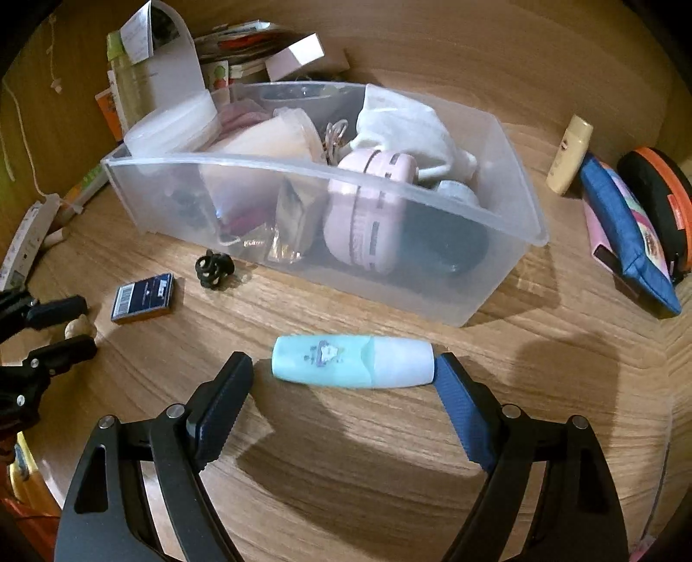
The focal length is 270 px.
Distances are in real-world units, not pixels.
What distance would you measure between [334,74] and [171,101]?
206 mm

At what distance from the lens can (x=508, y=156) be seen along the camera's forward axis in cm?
11.3

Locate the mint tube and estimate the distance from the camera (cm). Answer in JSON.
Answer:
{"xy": [353, 361], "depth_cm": 10.7}

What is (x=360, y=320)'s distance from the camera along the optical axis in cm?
13.5

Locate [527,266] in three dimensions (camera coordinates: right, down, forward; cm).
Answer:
(13.4, -1.5, 15.8)

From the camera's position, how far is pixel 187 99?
0.118m

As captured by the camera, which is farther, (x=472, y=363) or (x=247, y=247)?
(x=247, y=247)

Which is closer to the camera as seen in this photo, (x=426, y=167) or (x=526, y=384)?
(x=526, y=384)

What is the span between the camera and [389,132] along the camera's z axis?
142mm

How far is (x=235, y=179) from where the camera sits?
0.329ft

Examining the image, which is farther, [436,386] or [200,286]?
[200,286]

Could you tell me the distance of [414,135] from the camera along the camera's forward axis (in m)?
0.143

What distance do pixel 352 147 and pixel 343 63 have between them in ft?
0.640

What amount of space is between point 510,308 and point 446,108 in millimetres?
157

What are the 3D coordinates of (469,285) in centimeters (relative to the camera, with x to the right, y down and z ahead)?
(5.4, -0.1, 10.4)

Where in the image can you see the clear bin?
(510, 225)

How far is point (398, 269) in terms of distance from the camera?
0.114 metres

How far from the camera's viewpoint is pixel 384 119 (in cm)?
14.9

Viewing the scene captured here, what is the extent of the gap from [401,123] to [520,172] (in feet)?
0.281
